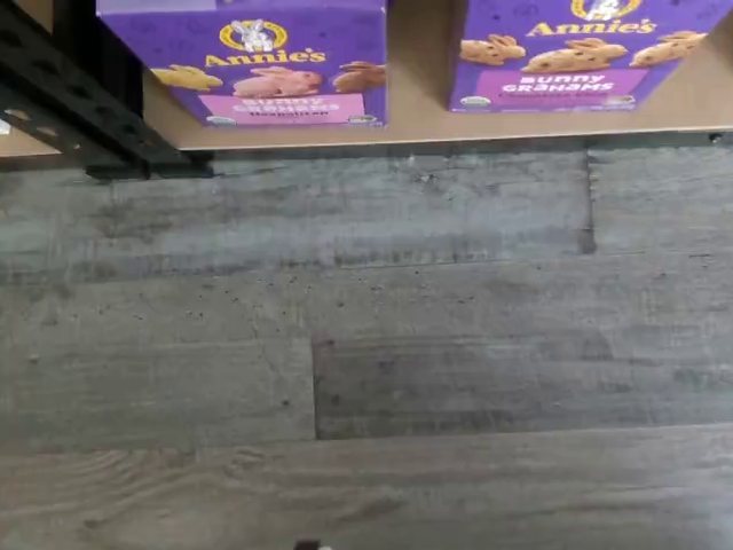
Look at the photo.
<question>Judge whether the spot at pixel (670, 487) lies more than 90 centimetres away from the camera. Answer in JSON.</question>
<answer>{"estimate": false}</answer>
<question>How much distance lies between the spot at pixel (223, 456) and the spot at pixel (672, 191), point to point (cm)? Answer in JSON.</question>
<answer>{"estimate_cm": 43.4}</answer>
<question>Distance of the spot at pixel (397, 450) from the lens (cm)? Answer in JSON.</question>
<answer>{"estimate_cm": 56.9}</answer>
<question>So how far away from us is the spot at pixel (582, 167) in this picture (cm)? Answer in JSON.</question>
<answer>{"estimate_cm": 58.4}</answer>
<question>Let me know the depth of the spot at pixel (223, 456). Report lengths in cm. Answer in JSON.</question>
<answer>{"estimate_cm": 57.6}</answer>
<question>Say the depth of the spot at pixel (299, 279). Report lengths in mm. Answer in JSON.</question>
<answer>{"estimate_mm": 586}</answer>
